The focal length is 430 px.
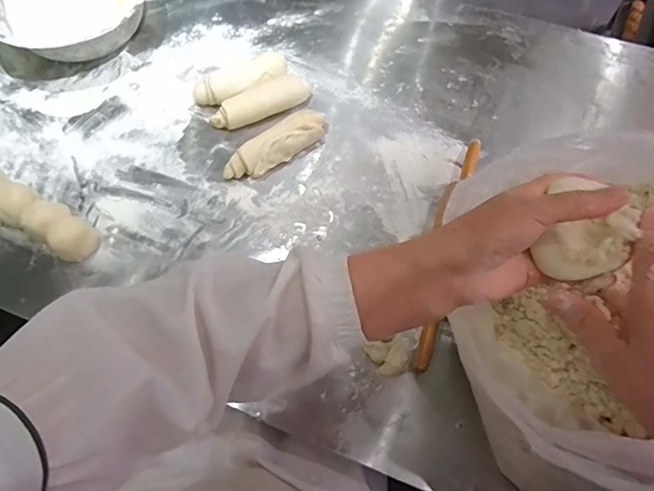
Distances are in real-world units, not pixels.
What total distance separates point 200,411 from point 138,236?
39.2 cm

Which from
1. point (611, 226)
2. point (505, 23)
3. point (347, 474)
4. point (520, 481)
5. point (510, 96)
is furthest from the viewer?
point (505, 23)

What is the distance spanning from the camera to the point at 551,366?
1.149 feet

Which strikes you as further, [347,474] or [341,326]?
[347,474]

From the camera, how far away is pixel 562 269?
0.316 m

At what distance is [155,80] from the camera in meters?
0.731

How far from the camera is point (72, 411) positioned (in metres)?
0.233

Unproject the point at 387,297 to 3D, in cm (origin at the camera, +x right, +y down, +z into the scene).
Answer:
(4.1, 3.5, 28.8)

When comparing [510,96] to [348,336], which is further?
[510,96]

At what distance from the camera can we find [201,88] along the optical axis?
27.11 inches

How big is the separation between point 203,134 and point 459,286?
0.517 m

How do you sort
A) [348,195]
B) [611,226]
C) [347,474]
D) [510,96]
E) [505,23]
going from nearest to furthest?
1. [611,226]
2. [347,474]
3. [348,195]
4. [510,96]
5. [505,23]

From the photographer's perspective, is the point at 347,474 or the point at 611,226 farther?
the point at 347,474

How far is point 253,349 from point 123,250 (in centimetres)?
39.8

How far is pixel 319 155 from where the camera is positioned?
649 mm

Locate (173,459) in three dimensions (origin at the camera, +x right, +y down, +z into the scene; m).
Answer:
(-0.197, 0.276, 0.552)

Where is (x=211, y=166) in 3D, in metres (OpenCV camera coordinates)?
(-0.173, -0.119, 0.643)

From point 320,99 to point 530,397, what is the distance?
1.766 ft

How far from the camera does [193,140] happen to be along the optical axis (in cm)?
66.7

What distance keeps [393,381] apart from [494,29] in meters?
0.641

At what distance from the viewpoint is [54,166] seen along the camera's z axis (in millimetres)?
651

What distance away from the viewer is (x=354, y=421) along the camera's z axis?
1.627 feet

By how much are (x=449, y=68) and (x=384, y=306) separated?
568 mm
